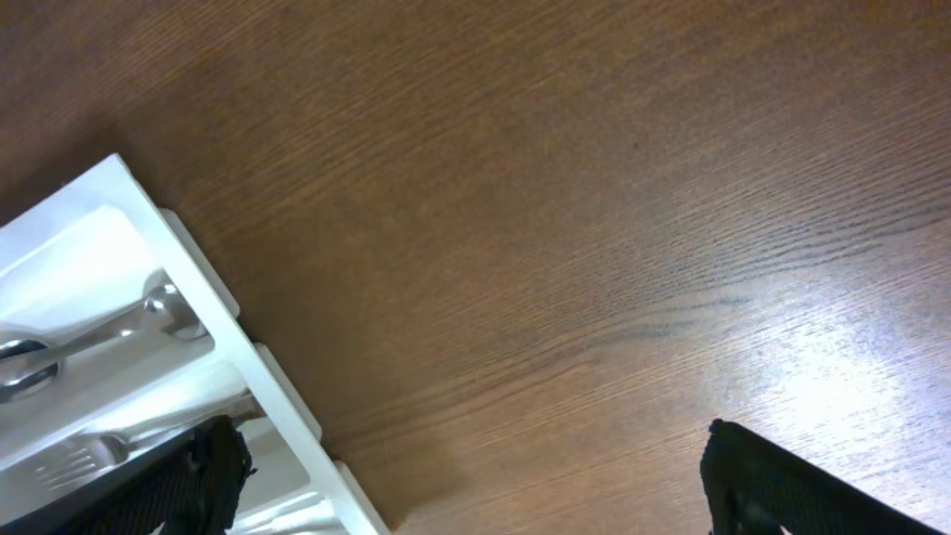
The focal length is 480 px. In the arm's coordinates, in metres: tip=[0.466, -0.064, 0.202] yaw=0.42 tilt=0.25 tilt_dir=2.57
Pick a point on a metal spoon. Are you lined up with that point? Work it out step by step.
Metal spoon: at (164, 306)
Spot straight below the gripper: (519, 249)
Error right in the picture ≈ -0.236 m
Error up in the picture ≈ -0.043 m
Picture right, in the arm's axes = (cos(yaw), sin(yaw)) = (cos(0.42), sin(0.42)) = (0.913, 0.408)
Picture up, in the arm's axes = (-sin(yaw), cos(yaw)) = (-0.408, 0.913)
Move = error right * picture right + error up * picture up = -0.236 * (0.913, 0.408) + (-0.043) * (-0.408, 0.913) = (-0.198, -0.136) m
Goal = tip + move = (0.466, -0.064) + (-0.198, -0.136) = (0.268, -0.200) m
Length of the move = sqrt((-0.198)^2 + (-0.136)^2) = 0.240 m
Lined up (within 0.02 m)? 0.240 >= 0.02, so no
